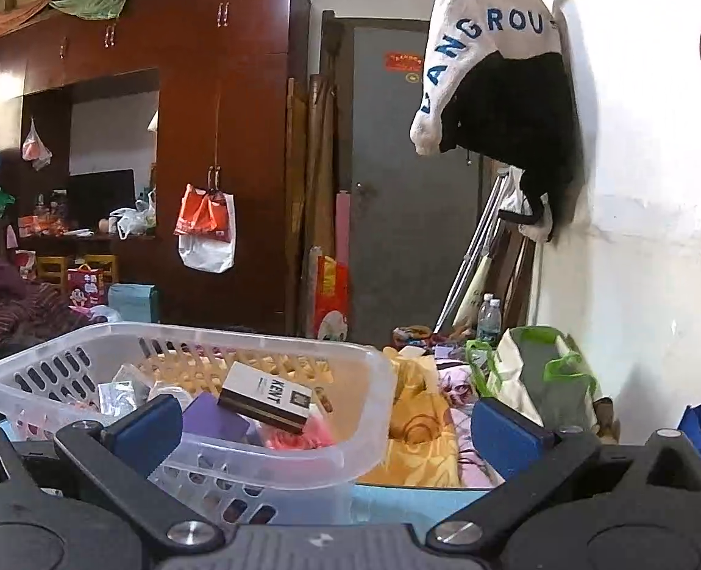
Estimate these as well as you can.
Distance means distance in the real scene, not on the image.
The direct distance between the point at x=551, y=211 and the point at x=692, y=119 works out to 67 cm.
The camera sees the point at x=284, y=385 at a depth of 29 cm.
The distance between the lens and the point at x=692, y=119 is 58 cm.
